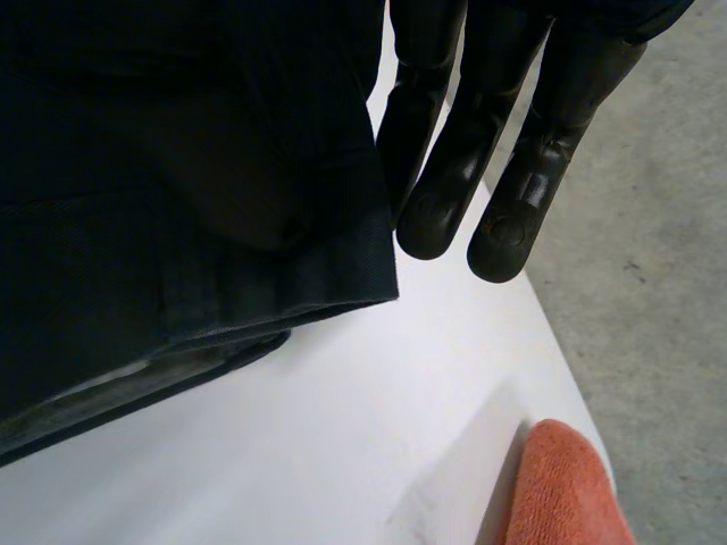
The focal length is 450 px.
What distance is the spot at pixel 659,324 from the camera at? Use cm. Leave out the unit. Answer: 48.4
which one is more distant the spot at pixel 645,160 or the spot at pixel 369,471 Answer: spot at pixel 645,160
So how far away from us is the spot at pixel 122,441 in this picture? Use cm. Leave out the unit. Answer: 12.4
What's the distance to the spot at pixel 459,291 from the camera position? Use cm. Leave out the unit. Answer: 34.8
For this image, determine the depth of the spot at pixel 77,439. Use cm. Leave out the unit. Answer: 11.6
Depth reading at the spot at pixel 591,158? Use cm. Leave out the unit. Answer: 47.5
